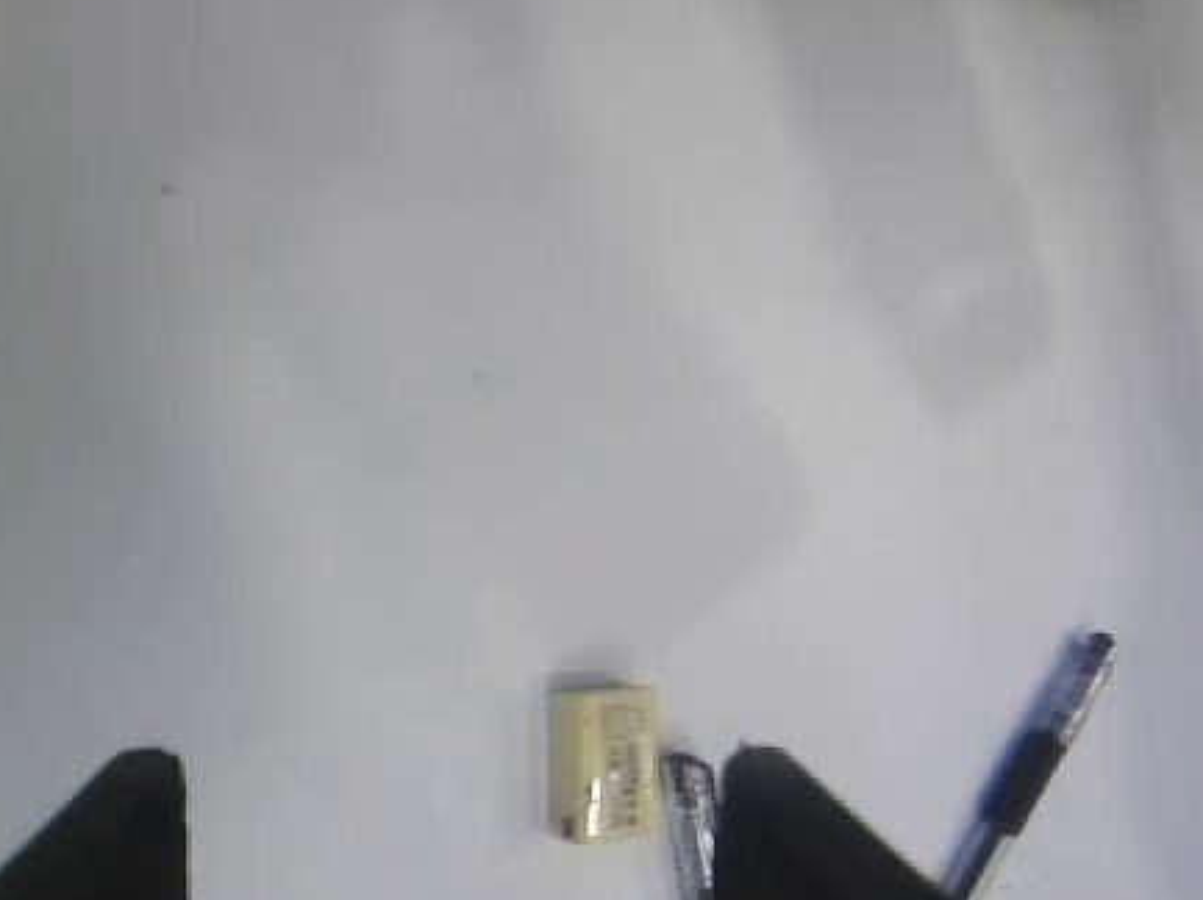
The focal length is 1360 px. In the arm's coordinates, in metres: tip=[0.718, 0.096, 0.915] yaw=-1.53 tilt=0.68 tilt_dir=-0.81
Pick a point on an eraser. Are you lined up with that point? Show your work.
Eraser: at (601, 754)
Going straight down, the gripper lands at: (26, 705)
Offset right in the picture ≈ 0.121 m
Offset up in the picture ≈ -0.015 m
Picture right, in the arm's axes = (cos(yaw), sin(yaw)) = (cos(-1.53), sin(-1.53)) = (0.041, -0.999)
Picture up, in the arm's axes = (-sin(yaw), cos(yaw)) = (0.999, 0.041)
Move = offset right × picture right + offset up × picture up = 0.121 × (0.041, -0.999) + (-0.015) × (0.999, 0.041) = (-0.010, -0.121) m
Goal = tip + move = (0.718, 0.096) + (-0.010, -0.121) = (0.708, -0.025) m
Length of the move = √((-0.010)² + (-0.121)²) = 0.121 m
Lined up (within 0.02 m)? 0.121 ≥ 0.02, so no
